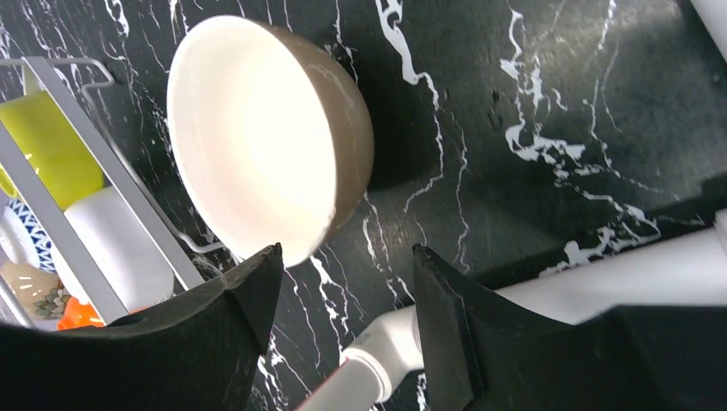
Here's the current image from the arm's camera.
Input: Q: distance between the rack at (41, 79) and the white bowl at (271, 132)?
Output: Straight line: 23.8 cm.
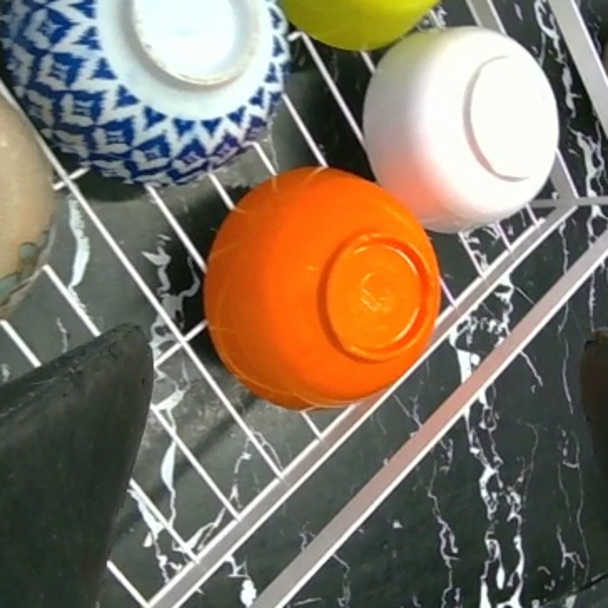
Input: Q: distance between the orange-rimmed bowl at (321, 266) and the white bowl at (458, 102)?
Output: Straight line: 10.7 cm.
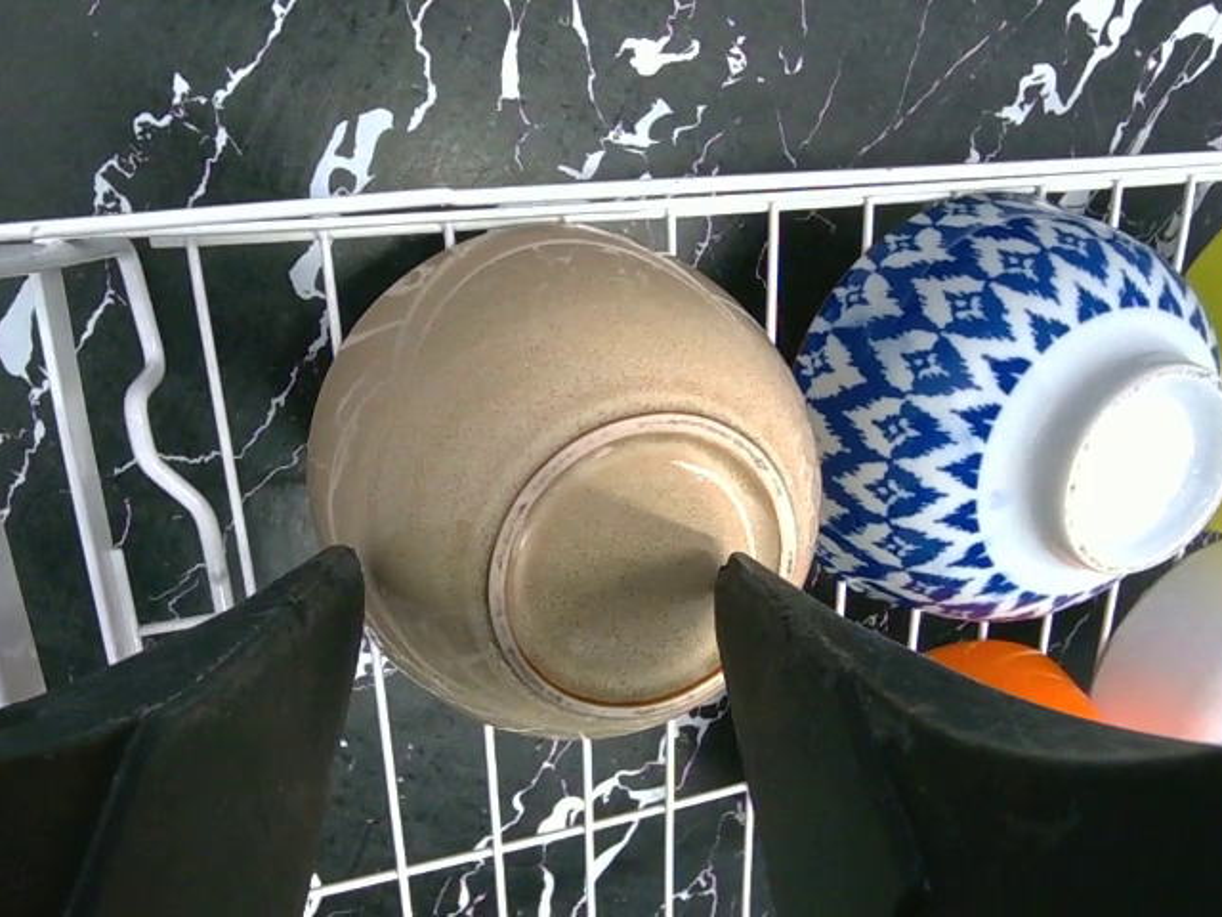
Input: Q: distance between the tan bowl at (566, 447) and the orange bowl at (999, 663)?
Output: Straight line: 18.7 cm.
